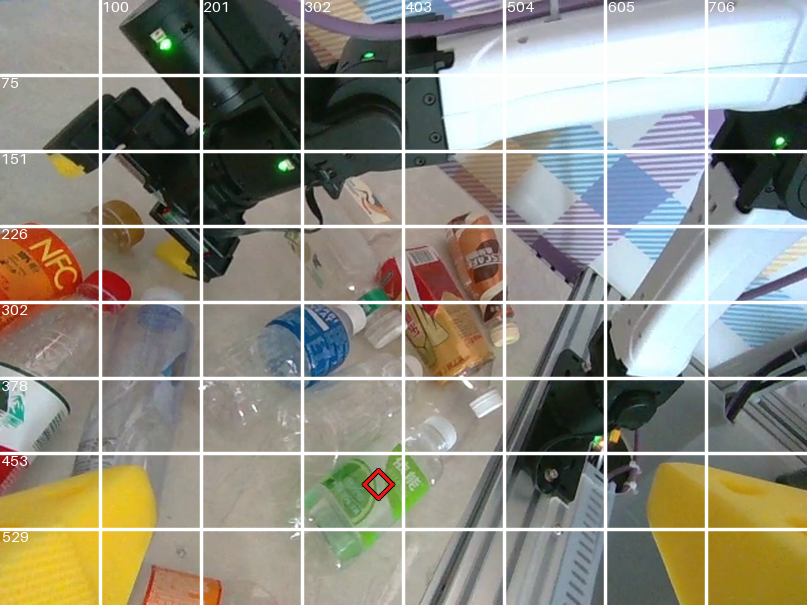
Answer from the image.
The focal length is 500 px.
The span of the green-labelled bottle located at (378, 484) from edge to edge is 5.4 cm.
